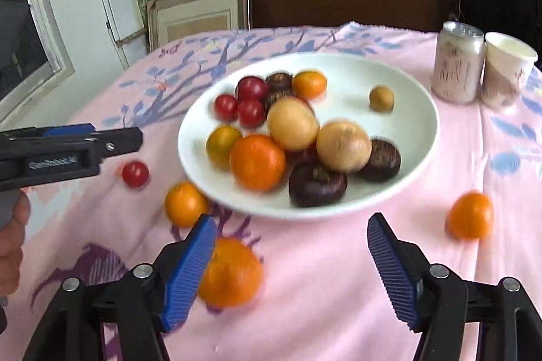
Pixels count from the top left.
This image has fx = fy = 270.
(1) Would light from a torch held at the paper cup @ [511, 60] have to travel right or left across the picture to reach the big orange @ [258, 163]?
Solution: left
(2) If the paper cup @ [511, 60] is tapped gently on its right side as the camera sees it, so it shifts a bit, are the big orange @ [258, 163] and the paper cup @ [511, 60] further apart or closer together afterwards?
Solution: closer together
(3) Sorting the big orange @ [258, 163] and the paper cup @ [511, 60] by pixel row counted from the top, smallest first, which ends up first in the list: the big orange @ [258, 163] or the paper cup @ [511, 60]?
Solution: the paper cup
